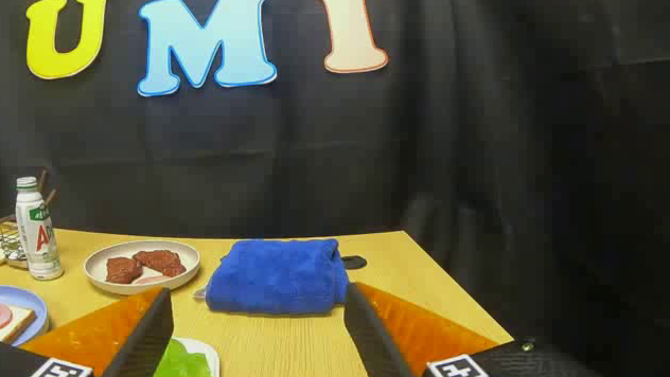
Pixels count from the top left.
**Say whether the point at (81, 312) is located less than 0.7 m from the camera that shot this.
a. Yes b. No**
a

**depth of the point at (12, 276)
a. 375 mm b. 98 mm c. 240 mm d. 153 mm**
a

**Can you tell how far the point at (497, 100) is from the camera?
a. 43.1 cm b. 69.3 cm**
b

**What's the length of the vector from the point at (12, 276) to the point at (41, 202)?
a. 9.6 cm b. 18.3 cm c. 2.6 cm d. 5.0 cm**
b

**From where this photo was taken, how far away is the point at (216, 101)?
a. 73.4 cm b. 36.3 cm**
a

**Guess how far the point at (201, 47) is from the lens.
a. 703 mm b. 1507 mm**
a

